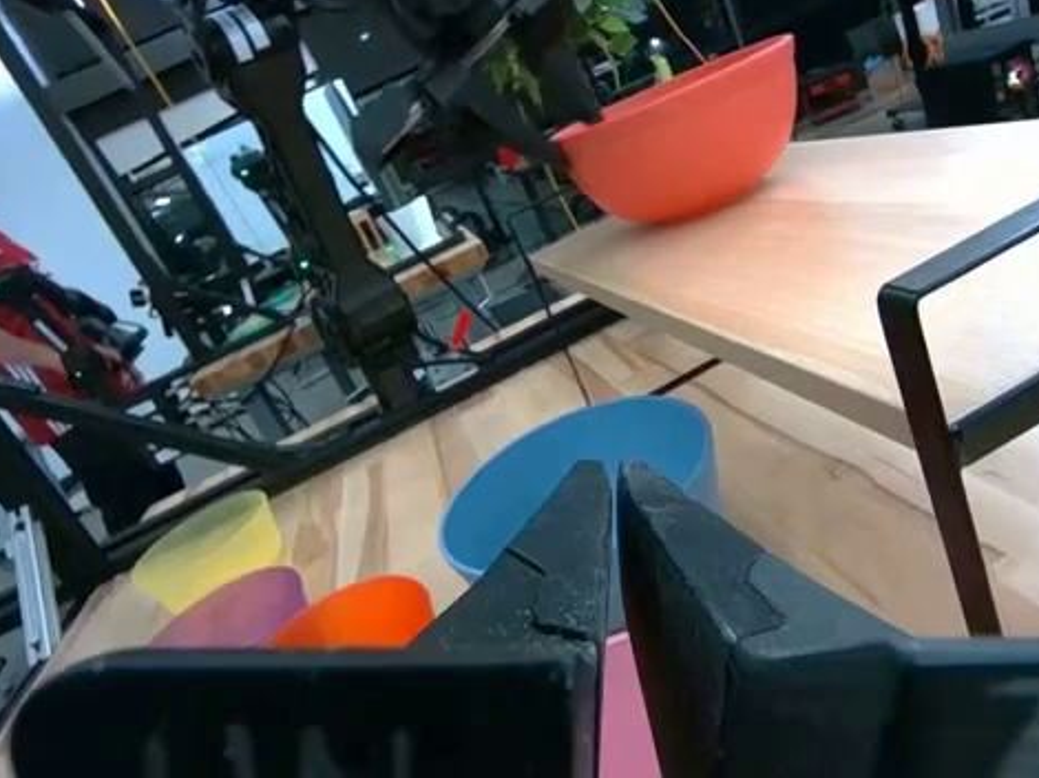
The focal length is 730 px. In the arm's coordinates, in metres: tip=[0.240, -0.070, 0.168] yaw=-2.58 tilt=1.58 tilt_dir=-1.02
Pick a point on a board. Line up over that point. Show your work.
Board: pixel (891, 226)
Spot straight below the gripper: below the picture
Error right in the picture: about 0.114 m
Error up in the picture: about 0.178 m
Picture right, in the arm's axes = (cos(yaw), sin(yaw)) = (cos(-2.58), sin(-2.58)) = (-0.846, -0.533)
Picture up, in the arm's axes = (-sin(yaw), cos(yaw)) = (0.533, -0.846)
Move = error right * picture right + error up * picture up = 0.114 * (-0.846, -0.533) + 0.178 * (0.533, -0.846) = (-0.002, -0.211) m
Target = tip + move = (0.240, -0.070) + (-0.002, -0.211) = (0.238, -0.281) m
Length of the move = sqrt((-0.002)^2 + (-0.211)^2) = 0.211 m
Lined up before the move (within 0.02 m)? 0.211 >= 0.02, so no
